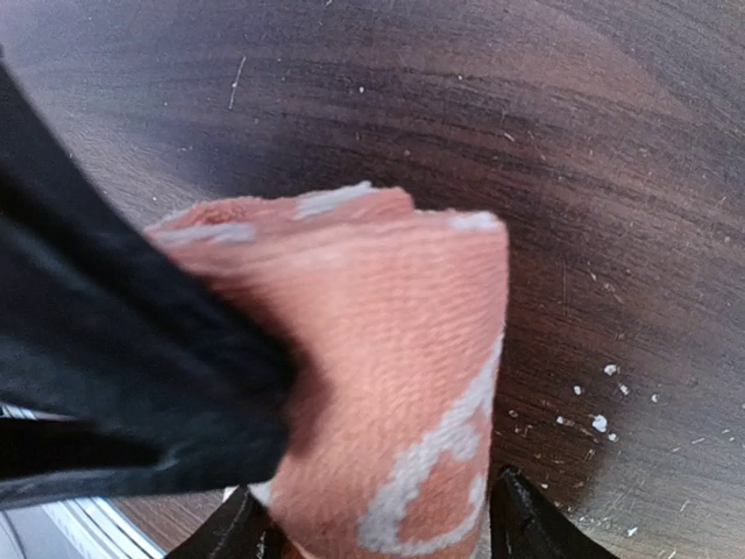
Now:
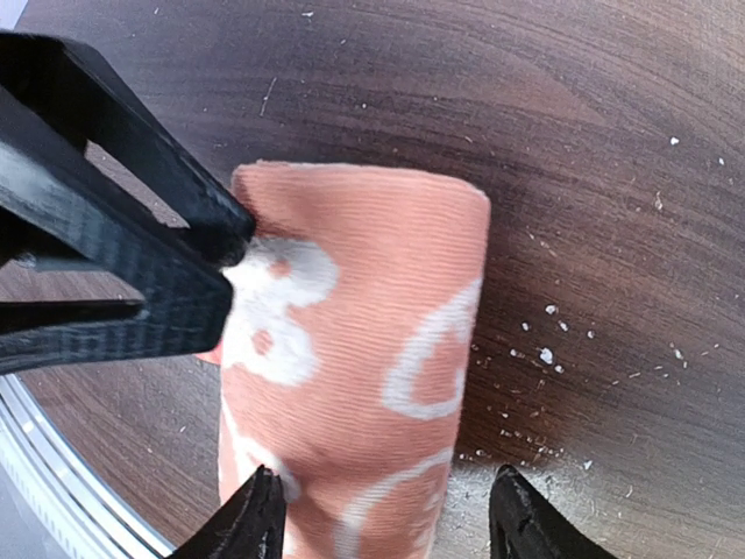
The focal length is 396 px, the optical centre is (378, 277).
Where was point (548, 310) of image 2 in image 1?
[608, 370]
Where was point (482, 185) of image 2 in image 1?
[528, 204]
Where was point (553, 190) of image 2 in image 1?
[623, 212]
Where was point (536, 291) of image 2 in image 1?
[594, 348]
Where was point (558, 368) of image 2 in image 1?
[612, 436]
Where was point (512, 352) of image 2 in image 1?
[559, 419]
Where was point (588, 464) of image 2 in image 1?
[632, 530]
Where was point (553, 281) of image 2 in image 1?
[617, 334]
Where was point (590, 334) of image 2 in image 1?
[655, 398]
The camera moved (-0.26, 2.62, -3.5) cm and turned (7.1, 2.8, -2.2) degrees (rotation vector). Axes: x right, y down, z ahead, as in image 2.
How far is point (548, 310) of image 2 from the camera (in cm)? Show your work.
In image 1: (608, 370)
Lens distortion: too large to triangulate
Depth ≈ 12.2 cm
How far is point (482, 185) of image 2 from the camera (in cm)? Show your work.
In image 1: (528, 204)
Lens distortion: too large to triangulate
Depth ≈ 12.9 cm
